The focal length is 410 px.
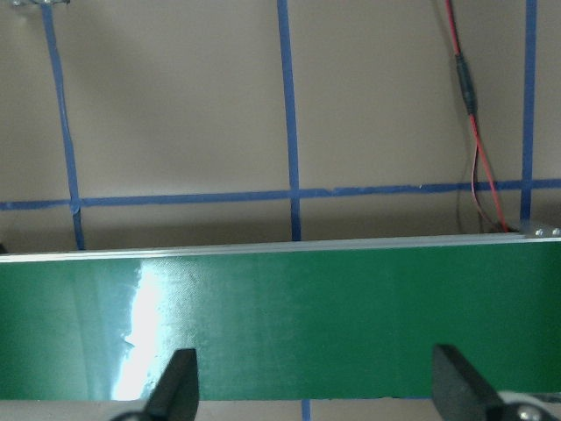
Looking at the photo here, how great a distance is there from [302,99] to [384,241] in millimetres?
165

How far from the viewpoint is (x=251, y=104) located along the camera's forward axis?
0.421m

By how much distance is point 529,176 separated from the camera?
1.358 feet

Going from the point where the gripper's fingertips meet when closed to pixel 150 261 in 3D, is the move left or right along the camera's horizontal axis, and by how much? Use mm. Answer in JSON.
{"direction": "left", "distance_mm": 135}

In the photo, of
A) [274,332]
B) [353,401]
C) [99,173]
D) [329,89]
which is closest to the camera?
[274,332]

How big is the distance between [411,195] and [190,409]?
1.126ft

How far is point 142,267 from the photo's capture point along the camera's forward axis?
15.12 inches

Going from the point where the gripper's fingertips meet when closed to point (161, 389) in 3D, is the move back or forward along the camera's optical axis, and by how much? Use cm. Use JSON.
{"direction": "back", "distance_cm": 4.2}

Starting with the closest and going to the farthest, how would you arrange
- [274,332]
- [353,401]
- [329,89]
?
[274,332]
[329,89]
[353,401]

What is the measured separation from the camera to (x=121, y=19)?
1.358ft

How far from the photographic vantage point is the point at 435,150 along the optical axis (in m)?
0.416

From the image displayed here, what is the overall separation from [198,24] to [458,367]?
0.394 metres

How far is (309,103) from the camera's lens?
41.6 cm

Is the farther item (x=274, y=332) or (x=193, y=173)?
(x=193, y=173)

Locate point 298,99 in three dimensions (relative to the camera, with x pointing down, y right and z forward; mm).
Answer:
(-113, 16, 417)

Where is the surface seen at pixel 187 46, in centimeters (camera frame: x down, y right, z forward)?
(-16.7, -9.7, 41.4)

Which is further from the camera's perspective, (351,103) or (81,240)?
(81,240)

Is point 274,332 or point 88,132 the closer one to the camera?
point 274,332

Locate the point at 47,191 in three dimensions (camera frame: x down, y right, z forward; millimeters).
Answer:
(-21, -260, 452)

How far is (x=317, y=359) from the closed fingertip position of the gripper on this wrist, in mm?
242

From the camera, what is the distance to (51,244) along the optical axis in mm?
462

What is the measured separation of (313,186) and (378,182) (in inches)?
2.66

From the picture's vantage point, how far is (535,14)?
0.387 metres

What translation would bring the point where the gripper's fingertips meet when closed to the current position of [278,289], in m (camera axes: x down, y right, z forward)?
(0.016, -0.016, 0.218)

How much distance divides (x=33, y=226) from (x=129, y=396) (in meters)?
0.217

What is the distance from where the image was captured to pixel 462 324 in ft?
1.219

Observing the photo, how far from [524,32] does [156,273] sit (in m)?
0.421
